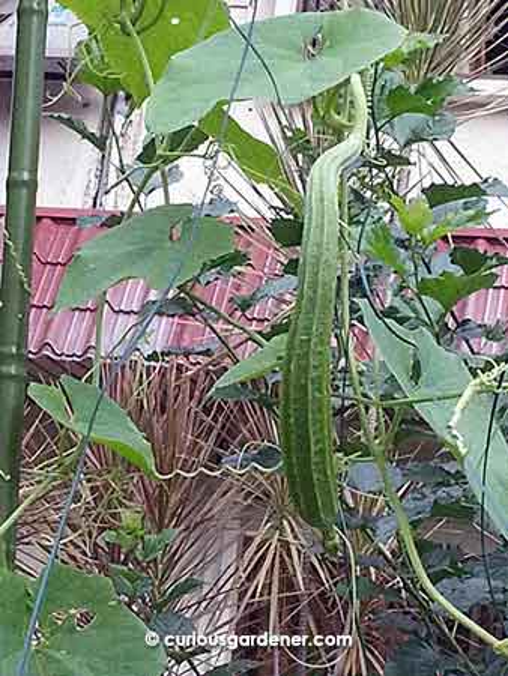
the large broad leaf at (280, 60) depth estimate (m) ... 1.5
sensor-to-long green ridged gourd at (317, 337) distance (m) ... 1.3
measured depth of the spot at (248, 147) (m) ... 1.8
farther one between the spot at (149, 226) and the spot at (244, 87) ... spot at (149, 226)
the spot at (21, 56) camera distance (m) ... 1.7
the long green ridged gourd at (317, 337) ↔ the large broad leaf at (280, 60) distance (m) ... 0.3
